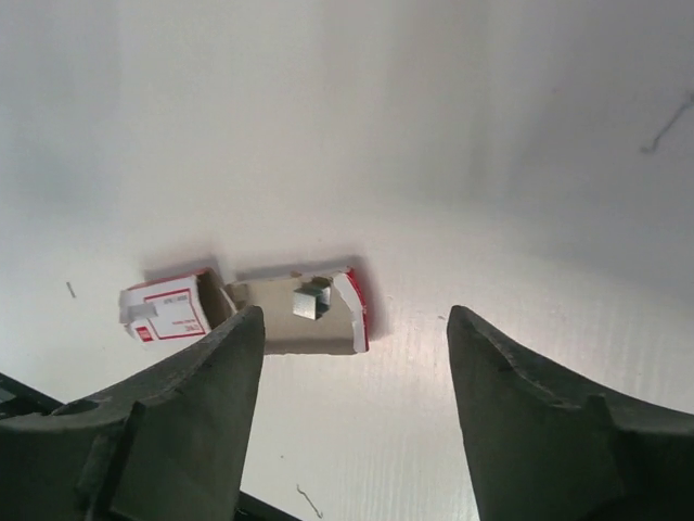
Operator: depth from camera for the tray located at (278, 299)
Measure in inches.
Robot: 9.2 inches
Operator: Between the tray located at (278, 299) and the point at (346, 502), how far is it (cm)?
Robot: 11.2 centimeters
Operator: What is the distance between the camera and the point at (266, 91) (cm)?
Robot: 21.4 centimeters
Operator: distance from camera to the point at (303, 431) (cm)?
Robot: 24.7 centimeters
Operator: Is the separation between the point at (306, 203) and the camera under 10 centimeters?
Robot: No
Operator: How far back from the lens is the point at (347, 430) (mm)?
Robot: 232 millimeters
